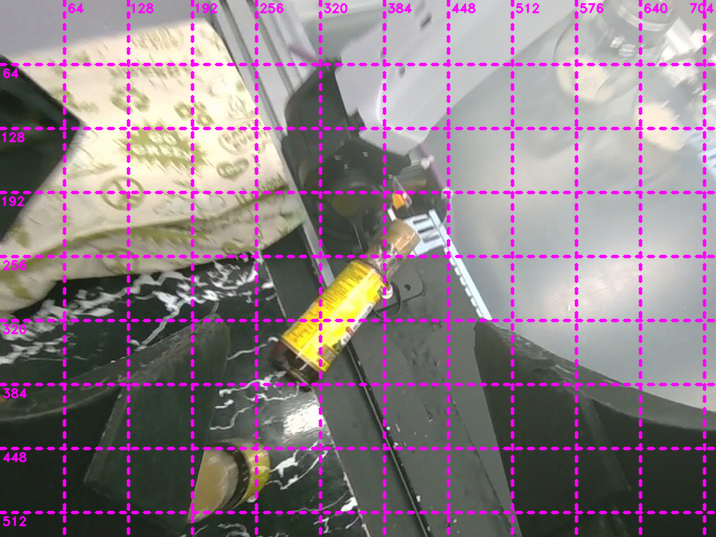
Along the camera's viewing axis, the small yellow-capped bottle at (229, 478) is 19.9 cm out.
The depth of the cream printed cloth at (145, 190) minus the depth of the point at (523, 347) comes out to 24.8 cm.
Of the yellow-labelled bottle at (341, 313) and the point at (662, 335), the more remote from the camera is the point at (662, 335).
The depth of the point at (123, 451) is 8.1 cm.
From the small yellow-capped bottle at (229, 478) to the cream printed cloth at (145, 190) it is 26.0 cm.
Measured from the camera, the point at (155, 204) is 36.2 cm away.
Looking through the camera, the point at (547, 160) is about 47.2 cm away.
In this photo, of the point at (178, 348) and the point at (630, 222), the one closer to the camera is the point at (178, 348).
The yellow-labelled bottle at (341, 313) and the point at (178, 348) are 23.2 cm apart.
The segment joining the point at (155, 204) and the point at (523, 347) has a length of 33.5 cm.
